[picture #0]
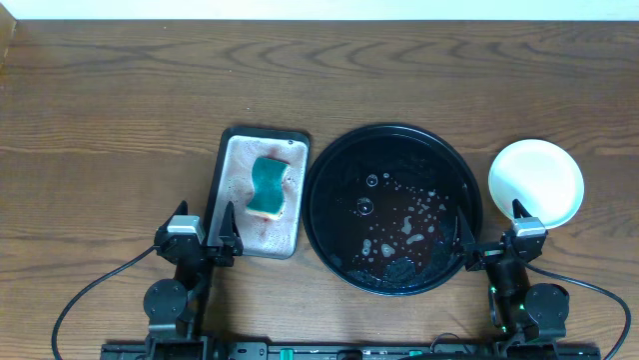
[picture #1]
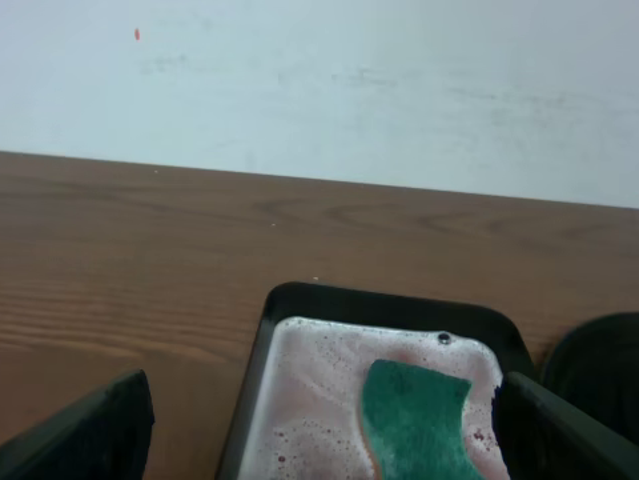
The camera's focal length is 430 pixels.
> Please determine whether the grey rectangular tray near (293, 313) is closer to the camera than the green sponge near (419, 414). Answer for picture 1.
No.
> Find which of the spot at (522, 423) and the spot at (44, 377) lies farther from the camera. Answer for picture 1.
The spot at (44, 377).
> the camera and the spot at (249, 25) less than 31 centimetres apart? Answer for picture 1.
No.
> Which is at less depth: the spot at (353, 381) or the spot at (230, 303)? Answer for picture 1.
The spot at (353, 381).
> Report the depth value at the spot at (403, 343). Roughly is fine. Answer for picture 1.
34 centimetres.
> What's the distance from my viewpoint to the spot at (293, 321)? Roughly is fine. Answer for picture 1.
34 centimetres.
